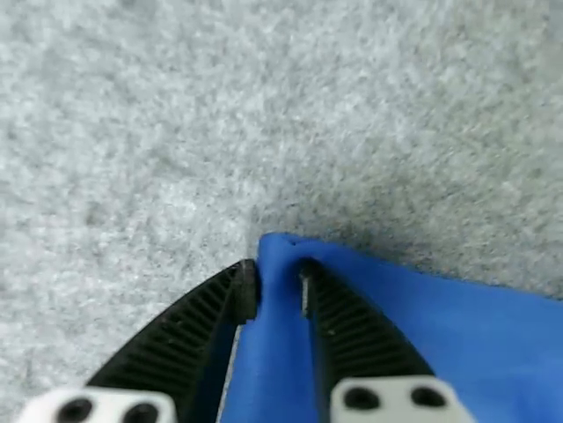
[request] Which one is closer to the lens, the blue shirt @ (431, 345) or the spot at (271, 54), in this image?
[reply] The spot at (271, 54).
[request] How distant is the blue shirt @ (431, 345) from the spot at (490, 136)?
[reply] About 6.9 centimetres.
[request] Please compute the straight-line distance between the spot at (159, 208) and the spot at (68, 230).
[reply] About 2.9 centimetres.
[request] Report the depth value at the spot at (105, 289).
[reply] About 13.1 centimetres.
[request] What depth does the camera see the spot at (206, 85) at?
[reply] About 10.7 centimetres.
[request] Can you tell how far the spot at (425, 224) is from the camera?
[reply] About 12.6 centimetres.
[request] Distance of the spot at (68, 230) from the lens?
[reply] About 12.2 centimetres.
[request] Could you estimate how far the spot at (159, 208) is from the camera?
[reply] About 12.0 centimetres.
